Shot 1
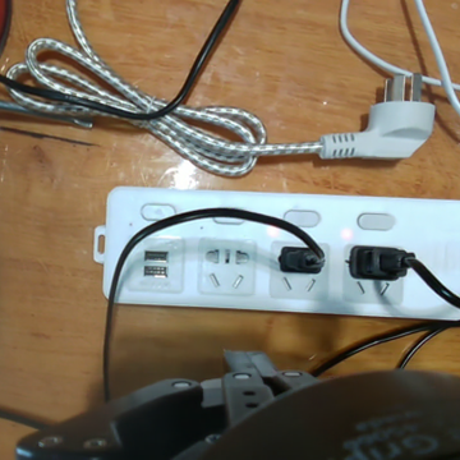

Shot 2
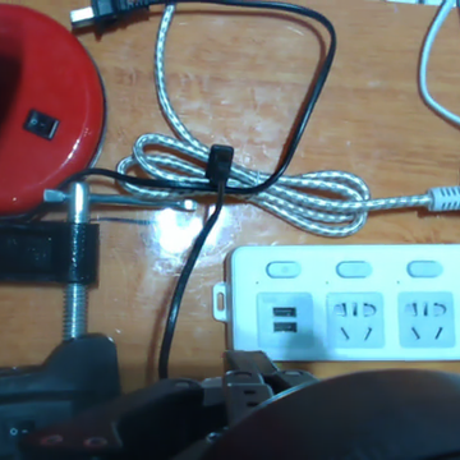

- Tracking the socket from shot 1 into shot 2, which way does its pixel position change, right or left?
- Right.
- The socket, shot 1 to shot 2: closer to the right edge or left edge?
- Right edge.
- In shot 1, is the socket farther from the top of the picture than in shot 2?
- No.
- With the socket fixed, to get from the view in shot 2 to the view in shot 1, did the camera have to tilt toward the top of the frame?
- No.
